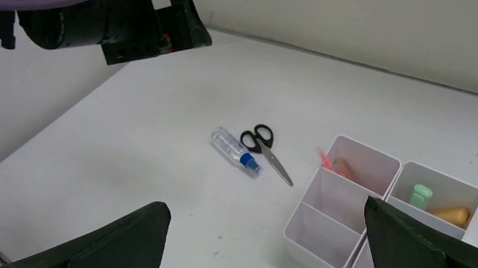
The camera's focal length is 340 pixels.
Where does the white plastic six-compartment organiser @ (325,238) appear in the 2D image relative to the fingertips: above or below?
Below.
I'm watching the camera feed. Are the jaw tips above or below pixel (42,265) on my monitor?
Above.
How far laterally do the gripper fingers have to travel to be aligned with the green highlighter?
Right: 7.1 inches.
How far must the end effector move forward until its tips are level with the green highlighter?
6.0 inches.
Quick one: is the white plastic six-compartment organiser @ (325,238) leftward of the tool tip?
No.
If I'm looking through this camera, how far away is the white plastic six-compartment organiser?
19.4 inches.
